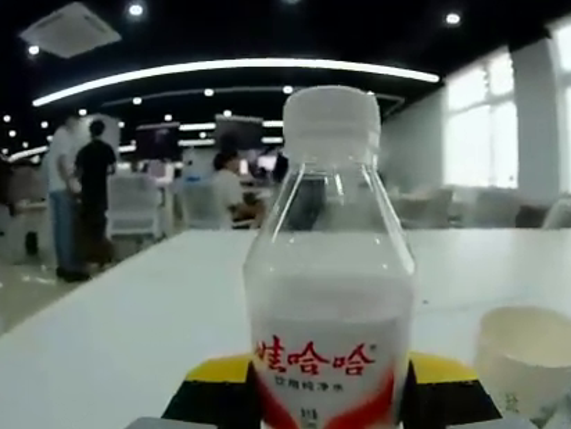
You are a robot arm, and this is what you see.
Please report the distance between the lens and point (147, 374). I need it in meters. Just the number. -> 0.20
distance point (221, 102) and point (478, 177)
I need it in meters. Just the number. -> 4.68
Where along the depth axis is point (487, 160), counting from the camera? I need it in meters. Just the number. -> 2.95
